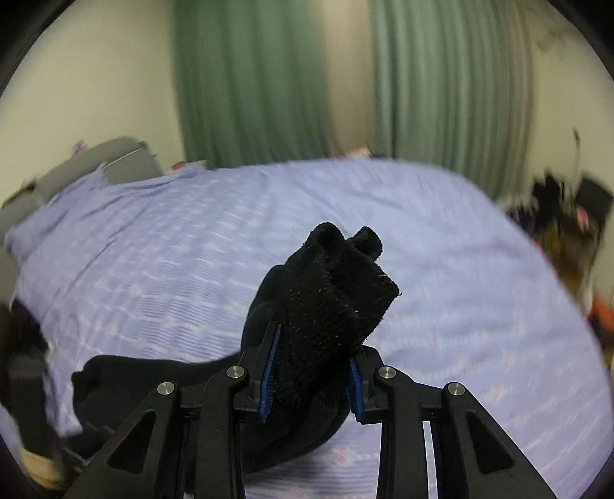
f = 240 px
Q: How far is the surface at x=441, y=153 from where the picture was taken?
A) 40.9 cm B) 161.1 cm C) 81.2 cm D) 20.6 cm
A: B
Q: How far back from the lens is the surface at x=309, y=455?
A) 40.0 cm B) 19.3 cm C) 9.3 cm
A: B
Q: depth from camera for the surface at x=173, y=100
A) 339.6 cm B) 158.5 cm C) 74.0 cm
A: B
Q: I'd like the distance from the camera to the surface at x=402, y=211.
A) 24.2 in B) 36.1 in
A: A
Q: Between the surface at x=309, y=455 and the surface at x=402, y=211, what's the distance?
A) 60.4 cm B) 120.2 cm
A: A
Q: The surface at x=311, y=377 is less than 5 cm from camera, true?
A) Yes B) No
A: B
